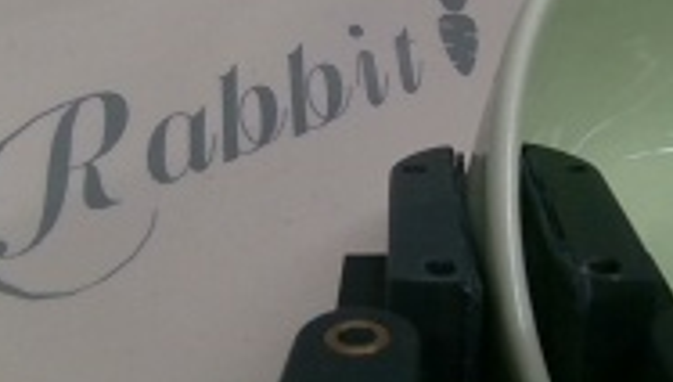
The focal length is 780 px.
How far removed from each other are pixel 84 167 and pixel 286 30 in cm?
4.5

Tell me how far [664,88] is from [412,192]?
2.52 inches

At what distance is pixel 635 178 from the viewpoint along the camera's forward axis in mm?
140

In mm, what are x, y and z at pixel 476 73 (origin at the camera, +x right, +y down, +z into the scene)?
(28, -23, 154)

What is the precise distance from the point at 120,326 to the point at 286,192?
35 millimetres

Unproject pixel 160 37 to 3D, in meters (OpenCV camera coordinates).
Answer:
(-0.031, -0.028, 0.144)

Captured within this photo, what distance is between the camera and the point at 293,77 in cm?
14.6

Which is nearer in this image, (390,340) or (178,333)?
(390,340)

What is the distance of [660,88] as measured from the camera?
0.129 metres

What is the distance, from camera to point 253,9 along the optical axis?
0.492ft

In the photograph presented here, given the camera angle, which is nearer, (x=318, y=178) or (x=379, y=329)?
(x=379, y=329)

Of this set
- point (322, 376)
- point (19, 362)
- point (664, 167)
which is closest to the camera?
point (322, 376)

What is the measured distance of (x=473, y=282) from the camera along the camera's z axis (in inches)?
2.91

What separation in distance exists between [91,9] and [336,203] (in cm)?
5.6

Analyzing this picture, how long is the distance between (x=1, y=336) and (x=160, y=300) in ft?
0.075

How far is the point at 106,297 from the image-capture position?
0.412ft

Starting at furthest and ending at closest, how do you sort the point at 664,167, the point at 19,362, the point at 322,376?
the point at 664,167
the point at 19,362
the point at 322,376

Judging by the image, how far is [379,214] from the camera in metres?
0.139

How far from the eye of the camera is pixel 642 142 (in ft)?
0.458

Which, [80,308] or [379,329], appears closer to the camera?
[379,329]

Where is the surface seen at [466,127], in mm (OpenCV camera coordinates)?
(25, -12, 149)

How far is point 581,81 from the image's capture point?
11.8 centimetres
